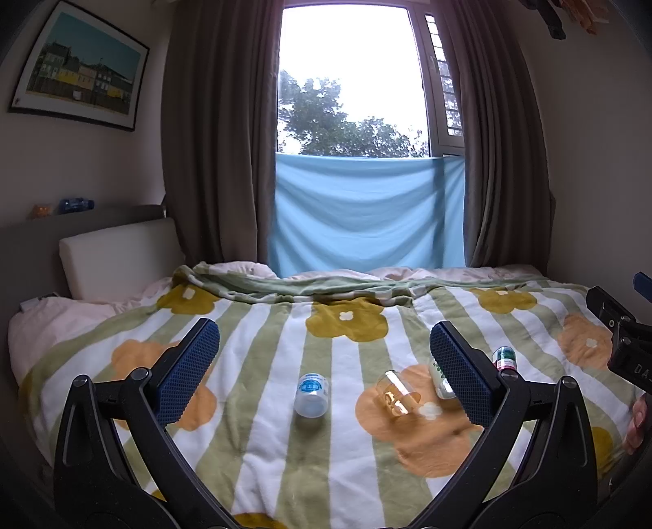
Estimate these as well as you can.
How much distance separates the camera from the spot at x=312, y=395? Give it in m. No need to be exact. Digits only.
0.40
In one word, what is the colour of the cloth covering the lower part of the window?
Blue
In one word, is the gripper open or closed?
Open
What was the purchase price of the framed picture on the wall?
The photo does not show what the framed picture cost.
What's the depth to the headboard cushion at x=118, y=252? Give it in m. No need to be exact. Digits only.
0.74
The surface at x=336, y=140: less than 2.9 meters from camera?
Yes
